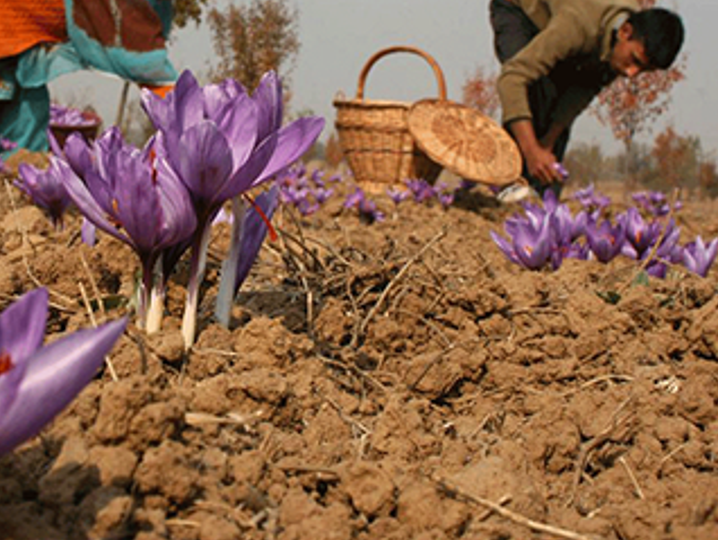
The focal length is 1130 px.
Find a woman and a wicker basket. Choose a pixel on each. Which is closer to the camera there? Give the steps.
Woman: pixel (41, 7), depth ≈ 326.9 cm
Wicker basket: pixel (382, 132), depth ≈ 365.5 cm
Comparison: 326.9 < 365.5
Closer to the camera: woman
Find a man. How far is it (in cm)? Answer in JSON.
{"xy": [567, 53], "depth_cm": 343.7}
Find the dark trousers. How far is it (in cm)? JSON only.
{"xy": [540, 89], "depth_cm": 371.9}
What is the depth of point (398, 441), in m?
1.301
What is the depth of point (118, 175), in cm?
129.4
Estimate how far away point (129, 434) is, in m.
1.201
